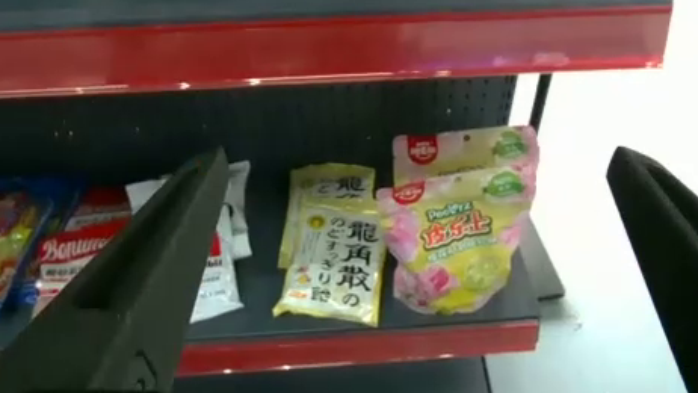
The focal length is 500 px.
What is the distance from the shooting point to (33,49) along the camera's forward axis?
0.297 metres

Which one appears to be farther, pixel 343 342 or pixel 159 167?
pixel 159 167

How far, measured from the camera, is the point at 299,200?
0.733 meters

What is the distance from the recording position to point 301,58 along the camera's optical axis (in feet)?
0.978

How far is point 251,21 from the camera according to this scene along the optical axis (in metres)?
0.294

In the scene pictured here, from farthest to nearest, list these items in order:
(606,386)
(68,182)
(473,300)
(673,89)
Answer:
(673,89) → (606,386) → (68,182) → (473,300)

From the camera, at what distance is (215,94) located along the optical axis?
70.9cm

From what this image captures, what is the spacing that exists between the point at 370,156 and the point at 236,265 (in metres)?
0.271

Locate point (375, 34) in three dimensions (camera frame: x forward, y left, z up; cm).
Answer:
(29.4, -1.6, 9.8)

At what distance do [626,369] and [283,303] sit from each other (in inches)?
32.40

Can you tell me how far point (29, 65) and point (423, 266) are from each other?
41.3 centimetres

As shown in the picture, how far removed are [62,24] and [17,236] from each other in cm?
53.1

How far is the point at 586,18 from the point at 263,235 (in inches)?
20.73

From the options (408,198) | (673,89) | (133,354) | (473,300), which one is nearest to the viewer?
(133,354)

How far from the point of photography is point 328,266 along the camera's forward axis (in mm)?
651

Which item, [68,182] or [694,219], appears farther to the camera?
[68,182]

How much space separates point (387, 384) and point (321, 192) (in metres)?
0.421

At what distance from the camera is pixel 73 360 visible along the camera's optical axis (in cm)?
7.1

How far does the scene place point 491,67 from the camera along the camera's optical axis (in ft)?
1.008

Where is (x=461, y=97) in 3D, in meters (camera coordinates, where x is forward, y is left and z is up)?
(0.757, -0.175, 0.154)

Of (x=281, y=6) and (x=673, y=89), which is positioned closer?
(x=281, y=6)

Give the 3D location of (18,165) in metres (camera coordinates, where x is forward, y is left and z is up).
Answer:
(0.792, 0.509, 0.049)

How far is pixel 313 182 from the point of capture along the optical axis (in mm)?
759
